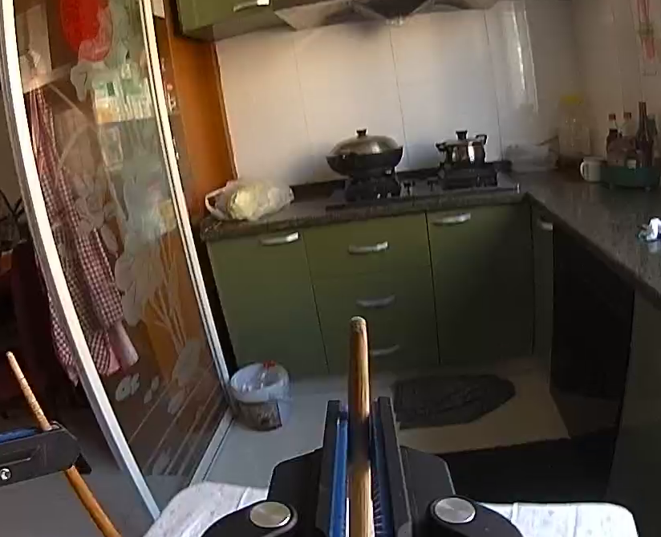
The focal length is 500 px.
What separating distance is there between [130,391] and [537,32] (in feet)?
7.534

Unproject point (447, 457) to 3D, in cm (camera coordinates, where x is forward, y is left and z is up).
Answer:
(159.4, -40.3, -65.1)

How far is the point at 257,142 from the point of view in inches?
93.54

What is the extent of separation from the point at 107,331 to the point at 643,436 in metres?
1.406

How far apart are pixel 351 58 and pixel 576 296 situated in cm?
151.9

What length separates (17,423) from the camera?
220.9 cm

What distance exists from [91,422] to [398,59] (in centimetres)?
229.9

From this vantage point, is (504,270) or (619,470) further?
(504,270)

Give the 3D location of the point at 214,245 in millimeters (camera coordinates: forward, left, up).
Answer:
(1967, 469, 97)

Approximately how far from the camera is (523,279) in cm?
187.1

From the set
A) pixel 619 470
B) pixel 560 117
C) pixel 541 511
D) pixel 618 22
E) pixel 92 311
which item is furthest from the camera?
pixel 560 117

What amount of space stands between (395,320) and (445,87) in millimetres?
1126

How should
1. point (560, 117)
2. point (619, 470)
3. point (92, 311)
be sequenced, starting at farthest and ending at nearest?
point (560, 117) → point (92, 311) → point (619, 470)

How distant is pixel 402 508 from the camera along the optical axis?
0.247 ft

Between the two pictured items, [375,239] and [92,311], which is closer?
[92,311]

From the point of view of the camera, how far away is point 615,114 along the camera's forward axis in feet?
5.450

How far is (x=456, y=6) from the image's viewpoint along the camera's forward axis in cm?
197.8

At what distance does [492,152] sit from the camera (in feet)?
7.425

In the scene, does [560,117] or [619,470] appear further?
[560,117]

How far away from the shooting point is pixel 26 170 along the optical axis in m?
0.988

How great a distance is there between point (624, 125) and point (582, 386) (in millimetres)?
1062

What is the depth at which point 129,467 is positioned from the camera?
1.243m

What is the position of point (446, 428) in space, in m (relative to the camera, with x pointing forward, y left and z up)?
(1.762, -0.436, -0.599)
